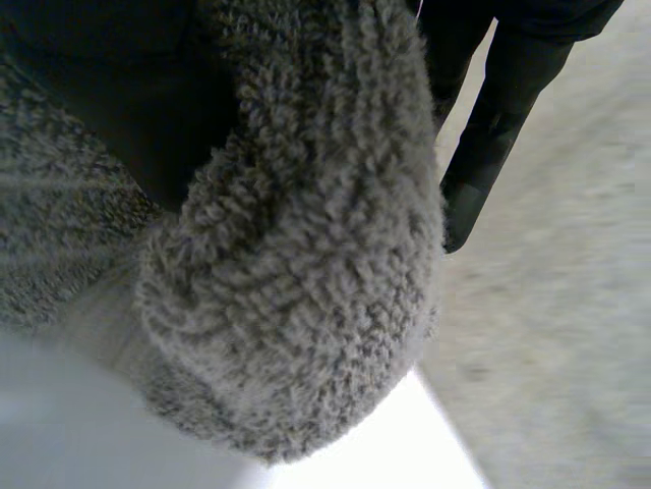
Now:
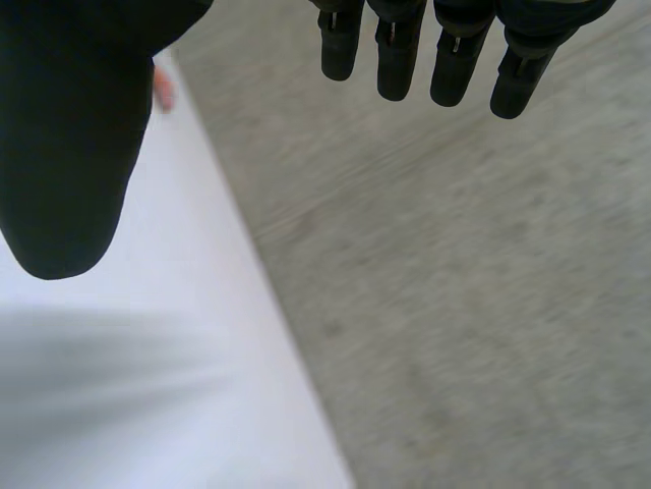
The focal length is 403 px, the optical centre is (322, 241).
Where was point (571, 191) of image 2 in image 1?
out of view
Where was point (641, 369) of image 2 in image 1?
out of view
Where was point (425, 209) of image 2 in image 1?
[564, 221]
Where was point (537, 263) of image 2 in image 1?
out of view
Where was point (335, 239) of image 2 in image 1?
[459, 269]
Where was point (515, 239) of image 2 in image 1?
out of view
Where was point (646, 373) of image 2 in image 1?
out of view
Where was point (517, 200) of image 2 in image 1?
out of view
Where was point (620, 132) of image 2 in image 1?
out of view
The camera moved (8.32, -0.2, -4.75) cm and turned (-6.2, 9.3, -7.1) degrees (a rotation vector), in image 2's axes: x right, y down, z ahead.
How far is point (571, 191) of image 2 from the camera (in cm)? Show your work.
Match in image 1: out of view, so can't triangulate
Depth ≈ 59.7 cm
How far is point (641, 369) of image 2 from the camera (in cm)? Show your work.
Match in image 1: out of view, so can't triangulate
Depth ≈ 52.9 cm
